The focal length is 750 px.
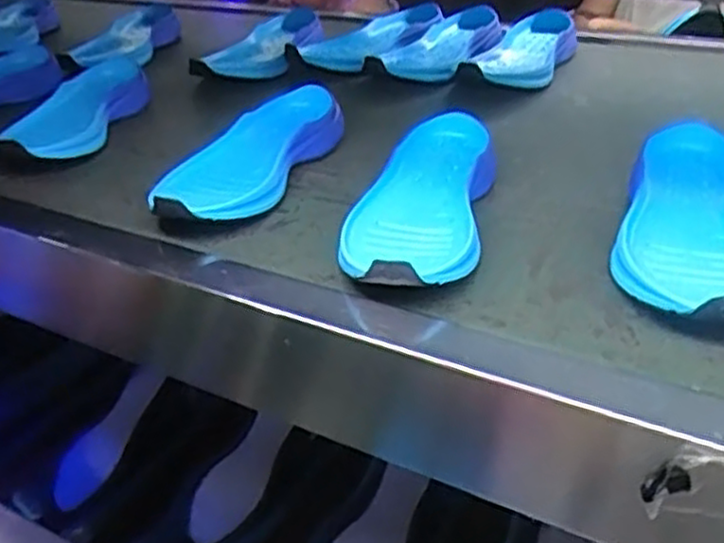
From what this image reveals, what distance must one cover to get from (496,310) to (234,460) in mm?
579

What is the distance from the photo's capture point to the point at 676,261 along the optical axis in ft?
1.623

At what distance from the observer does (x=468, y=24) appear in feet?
3.379

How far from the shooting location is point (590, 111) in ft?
2.664

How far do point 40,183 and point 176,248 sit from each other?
22.7 cm

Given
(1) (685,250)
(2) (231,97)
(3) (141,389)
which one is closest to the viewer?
(1) (685,250)

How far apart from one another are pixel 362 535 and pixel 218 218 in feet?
1.483

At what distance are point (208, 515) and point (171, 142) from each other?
458 mm

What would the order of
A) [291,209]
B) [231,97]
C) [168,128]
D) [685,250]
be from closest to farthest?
1. [685,250]
2. [291,209]
3. [168,128]
4. [231,97]

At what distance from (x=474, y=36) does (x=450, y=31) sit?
0.149 feet

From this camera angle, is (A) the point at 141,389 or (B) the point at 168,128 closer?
(B) the point at 168,128

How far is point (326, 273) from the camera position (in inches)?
20.88

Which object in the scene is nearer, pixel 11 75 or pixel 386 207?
pixel 386 207

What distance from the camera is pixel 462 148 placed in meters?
0.652

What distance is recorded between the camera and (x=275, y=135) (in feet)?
2.375

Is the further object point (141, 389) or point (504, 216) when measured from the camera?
point (141, 389)

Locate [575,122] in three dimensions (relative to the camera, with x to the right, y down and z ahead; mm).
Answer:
(219, -153, 783)

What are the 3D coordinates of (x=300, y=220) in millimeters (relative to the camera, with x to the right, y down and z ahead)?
(-51, -41, 616)

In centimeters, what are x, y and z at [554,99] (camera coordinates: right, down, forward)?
(21.6, -19.4, 85.9)

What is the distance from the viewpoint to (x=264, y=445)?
97.1cm

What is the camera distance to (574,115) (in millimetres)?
801

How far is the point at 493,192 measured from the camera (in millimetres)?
645

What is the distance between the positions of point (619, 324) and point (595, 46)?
665mm
